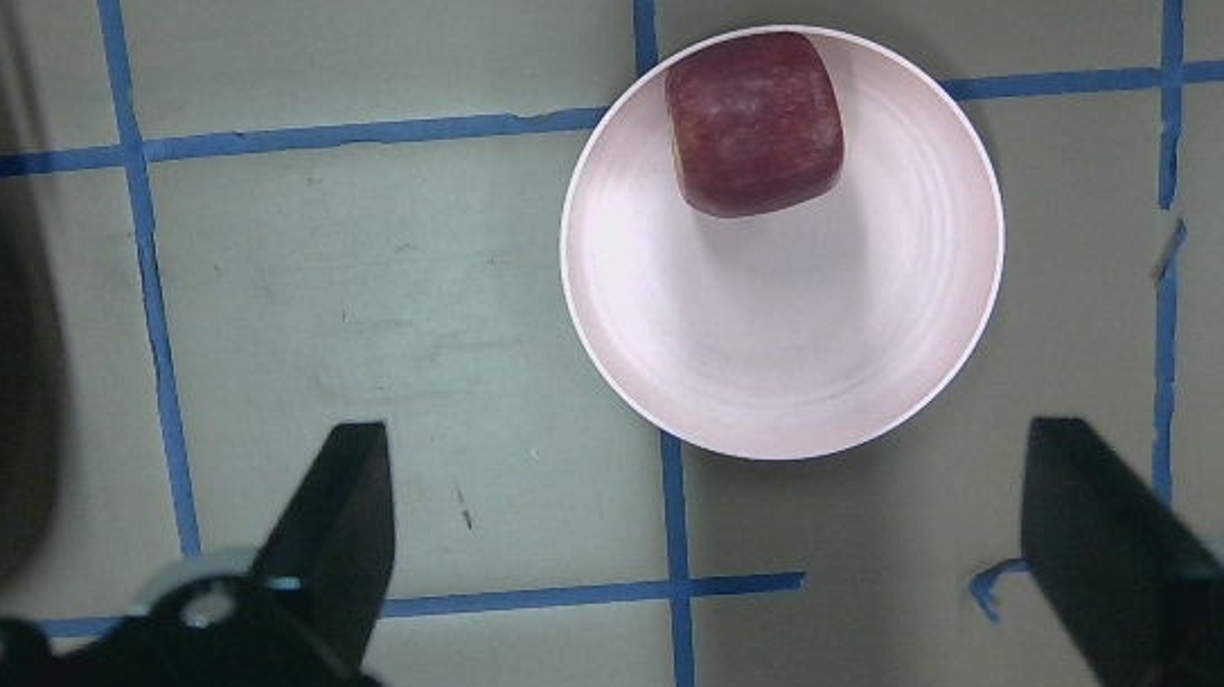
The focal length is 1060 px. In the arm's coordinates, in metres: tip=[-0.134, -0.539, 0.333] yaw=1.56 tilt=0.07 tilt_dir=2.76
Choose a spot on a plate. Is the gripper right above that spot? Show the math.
Plate: pixel (787, 332)
Going straight down, the gripper lands at: (653, 176)
Offset right in the image ≈ 0.063 m
Offset up in the image ≈ -0.076 m
Image right, in the arm's axes = (cos(yaw), sin(yaw)) = (cos(1.56), sin(1.56)) = (0.011, 1.000)
Image up, in the arm's axes = (-sin(yaw), cos(yaw)) = (-1.000, 0.011)
Move = offset right × image right + offset up × image up = 0.063 × (0.011, 1.000) + (-0.076) × (-1.000, 0.011) = (0.077, 0.062) m
Goal = tip + move = (-0.134, -0.539) + (0.077, 0.062) = (-0.057, -0.477) m
Length of the move = √(0.077² + 0.062²) = 0.099 m
Lined up (within 0.02 m)? 0.099 ≥ 0.02, so no
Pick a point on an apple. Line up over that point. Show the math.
Apple: pixel (754, 106)
Going straight down, the gripper lands at: (653, 176)
Offset right in the image ≈ 0.038 m
Offset up in the image ≈ 0.035 m
Image right, in the arm's axes = (cos(yaw), sin(yaw)) = (cos(1.56), sin(1.56)) = (0.011, 1.000)
Image up, in the arm's axes = (-sin(yaw), cos(yaw)) = (-1.000, 0.011)
Move = offset right × image right + offset up × image up = 0.038 × (0.011, 1.000) + 0.035 × (-1.000, 0.011) = (-0.035, 0.038) m
Goal = tip + move = (-0.134, -0.539) + (-0.035, 0.038) = (-0.169, -0.501) m
Length of the move = √((-0.035)² + 0.038²) = 0.052 m
Lined up before moving (within 0.02 m)? 0.052 ≥ 0.02, so no
